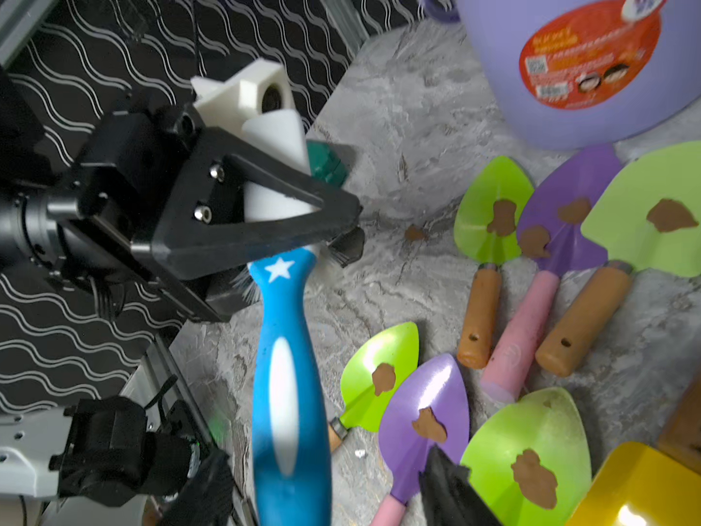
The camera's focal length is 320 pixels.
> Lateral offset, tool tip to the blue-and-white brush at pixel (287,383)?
1.8 cm to the left.
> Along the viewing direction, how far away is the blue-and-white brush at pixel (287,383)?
Approximately 10.1 cm.
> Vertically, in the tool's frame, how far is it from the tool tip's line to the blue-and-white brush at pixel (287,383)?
1.7 cm up.
